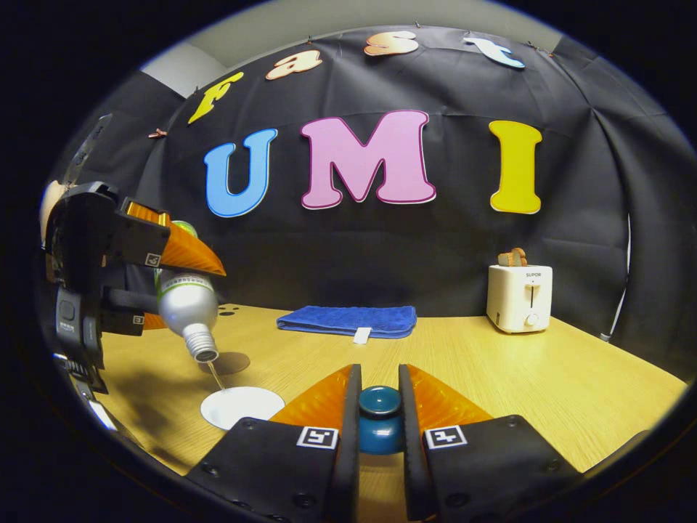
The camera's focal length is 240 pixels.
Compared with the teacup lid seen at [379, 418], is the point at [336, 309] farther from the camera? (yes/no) Yes
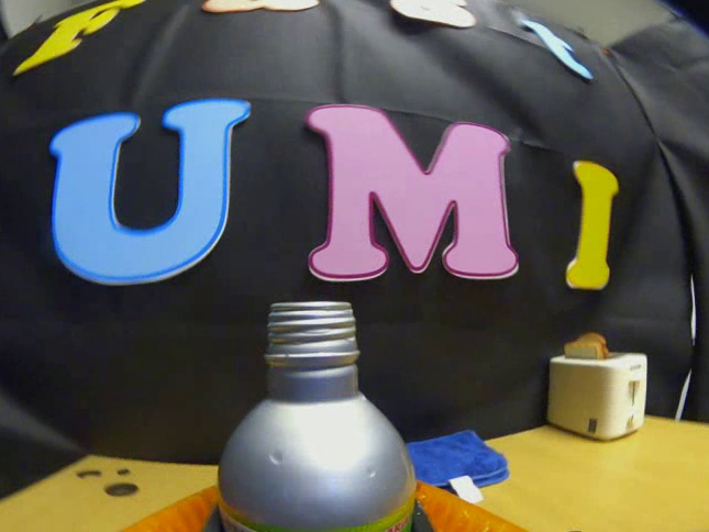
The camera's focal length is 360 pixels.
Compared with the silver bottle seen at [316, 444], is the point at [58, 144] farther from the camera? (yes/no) Yes
